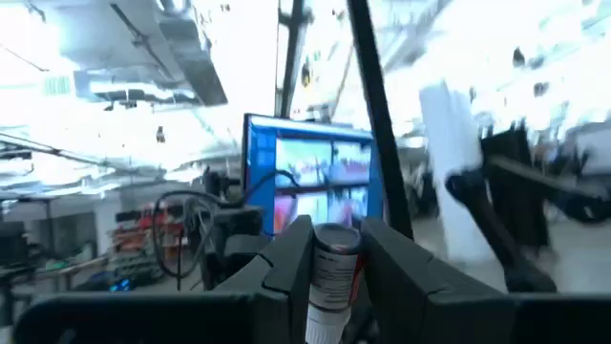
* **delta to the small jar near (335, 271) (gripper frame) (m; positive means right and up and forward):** (-0.002, -0.005, -0.017)
